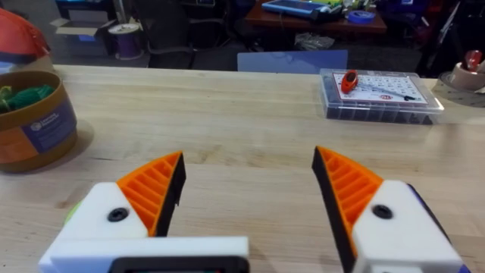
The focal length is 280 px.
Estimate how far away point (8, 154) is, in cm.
36.0
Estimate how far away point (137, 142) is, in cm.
44.5
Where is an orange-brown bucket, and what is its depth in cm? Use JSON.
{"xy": [38, 127], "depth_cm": 36.2}
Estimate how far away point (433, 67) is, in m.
2.160
